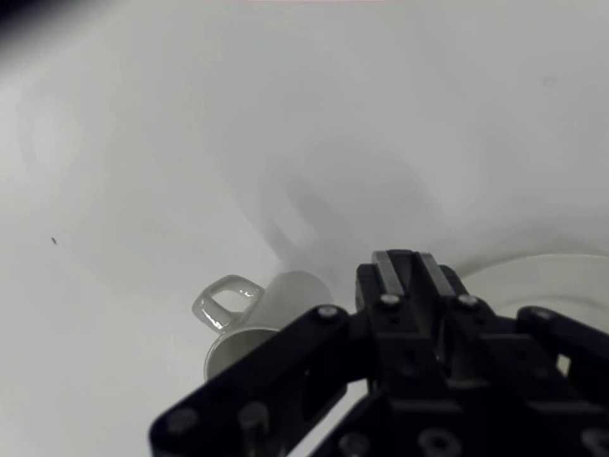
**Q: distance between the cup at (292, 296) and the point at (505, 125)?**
about 0.195 m

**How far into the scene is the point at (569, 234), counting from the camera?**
about 0.320 m

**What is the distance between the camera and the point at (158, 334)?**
about 0.420 m

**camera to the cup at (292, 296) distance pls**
about 0.318 m

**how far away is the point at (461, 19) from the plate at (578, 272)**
about 0.196 m

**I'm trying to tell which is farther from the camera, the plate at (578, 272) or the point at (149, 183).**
the point at (149, 183)

